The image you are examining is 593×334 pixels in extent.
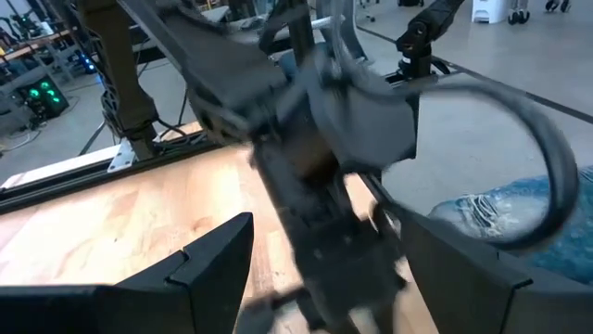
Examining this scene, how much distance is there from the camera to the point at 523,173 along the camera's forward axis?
1.515m

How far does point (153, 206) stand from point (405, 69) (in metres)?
0.582

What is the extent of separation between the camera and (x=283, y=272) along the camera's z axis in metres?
0.349

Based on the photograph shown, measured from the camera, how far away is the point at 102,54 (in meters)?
0.416

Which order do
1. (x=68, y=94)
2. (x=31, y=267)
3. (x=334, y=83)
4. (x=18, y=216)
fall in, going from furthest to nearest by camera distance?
(x=68, y=94)
(x=18, y=216)
(x=31, y=267)
(x=334, y=83)

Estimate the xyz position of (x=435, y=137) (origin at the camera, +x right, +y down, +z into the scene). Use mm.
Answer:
(875, -208, 1924)

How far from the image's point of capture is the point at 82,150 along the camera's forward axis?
2.948 metres

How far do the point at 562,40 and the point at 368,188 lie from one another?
3416mm

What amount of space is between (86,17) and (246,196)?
30.2 cm

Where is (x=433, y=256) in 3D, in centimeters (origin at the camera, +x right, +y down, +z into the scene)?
(3.9, 2.5, 8.6)

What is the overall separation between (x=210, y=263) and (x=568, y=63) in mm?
3211

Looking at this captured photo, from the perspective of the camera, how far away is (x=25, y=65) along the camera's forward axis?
4129 mm

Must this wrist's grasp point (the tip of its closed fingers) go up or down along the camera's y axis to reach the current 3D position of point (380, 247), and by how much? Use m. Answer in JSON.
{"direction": "down", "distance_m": 0.029}

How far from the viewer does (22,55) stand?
408.0 centimetres

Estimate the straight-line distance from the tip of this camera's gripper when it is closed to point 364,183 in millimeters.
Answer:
347

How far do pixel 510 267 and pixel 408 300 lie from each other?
0.259 m

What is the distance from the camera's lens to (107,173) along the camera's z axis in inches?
23.57

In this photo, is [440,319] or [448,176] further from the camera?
[448,176]

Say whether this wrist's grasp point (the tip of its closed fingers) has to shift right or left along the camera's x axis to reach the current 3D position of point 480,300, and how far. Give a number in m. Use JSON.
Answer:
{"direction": "right", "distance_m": 0.031}

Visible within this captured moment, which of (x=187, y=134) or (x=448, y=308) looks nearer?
(x=448, y=308)

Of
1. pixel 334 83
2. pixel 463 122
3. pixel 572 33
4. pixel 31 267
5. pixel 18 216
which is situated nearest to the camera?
pixel 334 83

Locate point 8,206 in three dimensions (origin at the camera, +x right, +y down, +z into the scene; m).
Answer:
(-0.574, 0.072, 0.587)

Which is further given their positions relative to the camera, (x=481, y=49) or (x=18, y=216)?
(x=481, y=49)

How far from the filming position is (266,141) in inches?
8.04

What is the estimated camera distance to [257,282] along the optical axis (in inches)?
13.59

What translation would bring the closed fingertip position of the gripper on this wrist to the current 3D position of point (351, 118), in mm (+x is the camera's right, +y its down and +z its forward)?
(20, -49, 63)
